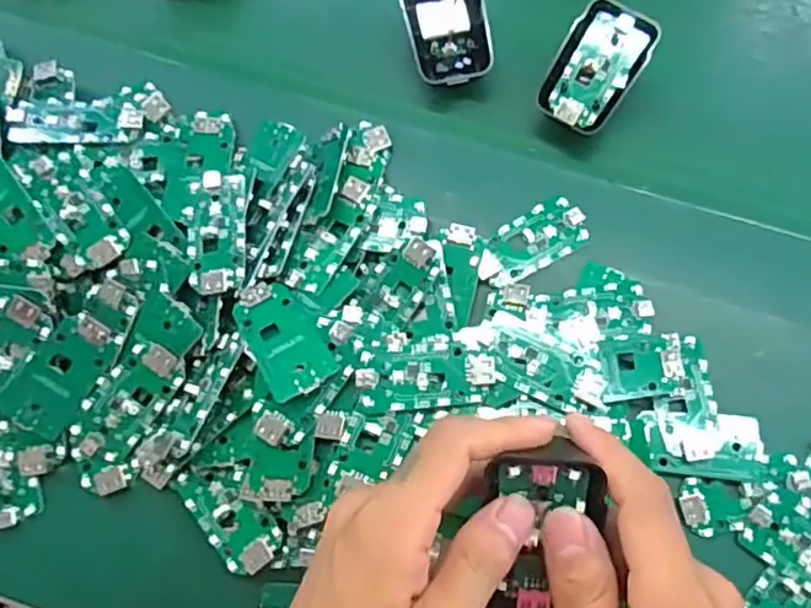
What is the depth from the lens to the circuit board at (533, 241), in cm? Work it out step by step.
Edge pixels: (477, 272), (585, 214)
Real size across the view: about 6.5 cm
Apparent size = sqrt((585 - 477)^2 + (272 - 214)^2) = 123 px
Focal length: about 690 px
Depth = focal length * real size / apparent size = 690 * 6.5 / 123 = 36.5 cm
